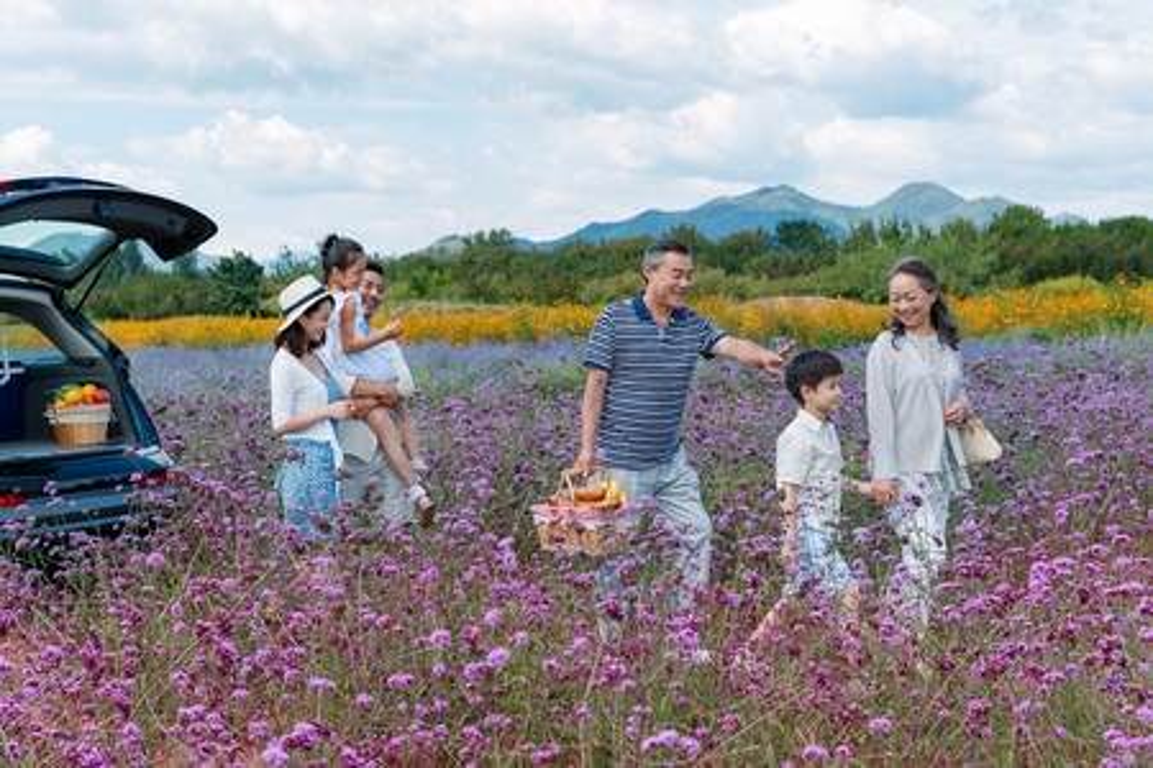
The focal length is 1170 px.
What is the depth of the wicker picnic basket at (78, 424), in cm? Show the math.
Edges: (45, 415), (111, 411)
Actual span ≈ 37.6 cm
Span in pixels = √((111 - 45)² + (415 - 411)²) = 66 px
Distance = focal length × actual span / span in pixels = 1170 × 37.6 / 66 = 666.5 cm
